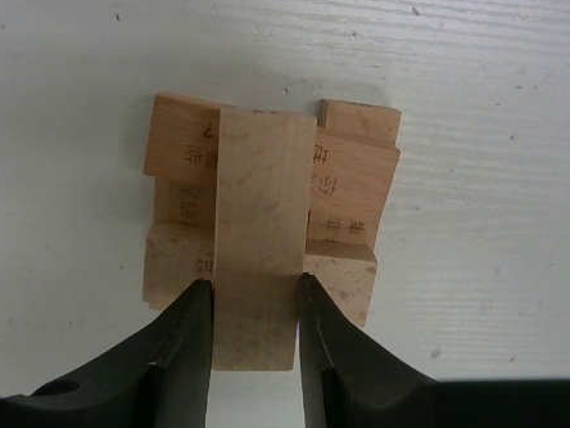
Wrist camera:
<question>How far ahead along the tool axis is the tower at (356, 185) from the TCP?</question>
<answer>To be level with the tower at (356, 185), the gripper must still advance 2.7 centimeters.</answer>
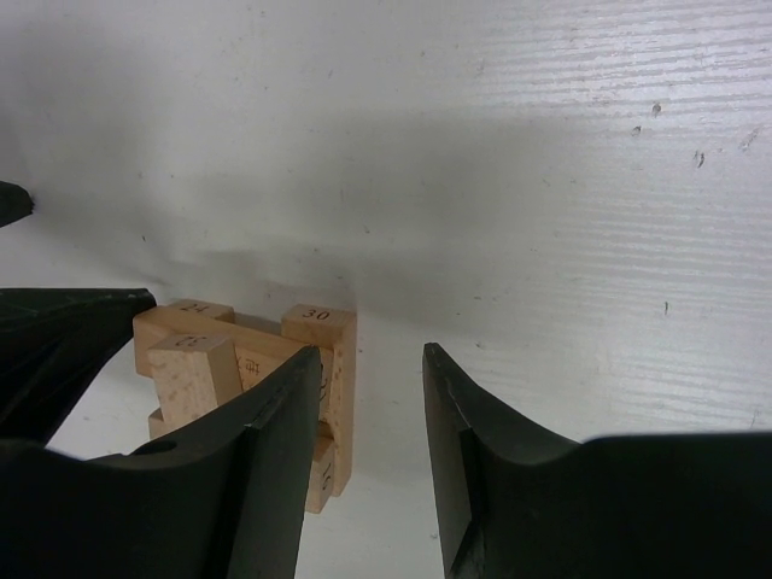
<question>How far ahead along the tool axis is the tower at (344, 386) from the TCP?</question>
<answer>To be level with the tower at (344, 386), the gripper must still advance 0.6 centimeters.</answer>
